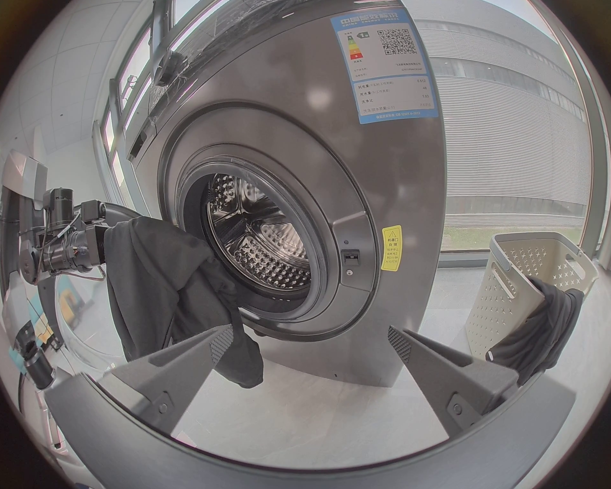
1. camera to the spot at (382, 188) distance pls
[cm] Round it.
Approximately 14 centimetres.
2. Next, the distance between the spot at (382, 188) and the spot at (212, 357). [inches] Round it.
Approximately 7 inches.
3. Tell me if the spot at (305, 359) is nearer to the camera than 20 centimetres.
No.
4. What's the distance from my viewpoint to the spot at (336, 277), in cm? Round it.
Approximately 22 centimetres.
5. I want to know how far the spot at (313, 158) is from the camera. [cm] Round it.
Approximately 15 centimetres.
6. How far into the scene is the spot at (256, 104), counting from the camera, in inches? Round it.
Approximately 5 inches.
